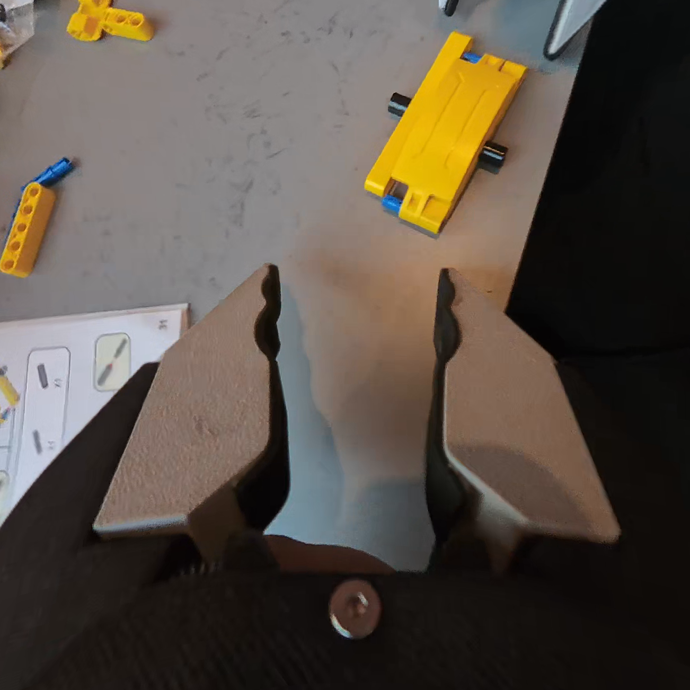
Depth-wise, the surface at (158,11) exceeds the surface at (246,412) by 10.5 cm.
Depth-wise, the surface at (204,327) exceeds the surface at (412,606) by 5.1 cm.
Looking through the camera, the surface at (323,543) is about 15.1 cm away.
Measured point to point, the surface at (431,528) and the surface at (204,327) are 9.8 cm apart.
The surface at (158,11) and the surface at (323,543) sit about 23.7 cm from each other.
The camera is separated from the surface at (472,241) by 15.1 cm.
The estimated depth of the surface at (431,528) from the camera is 14.5 cm.
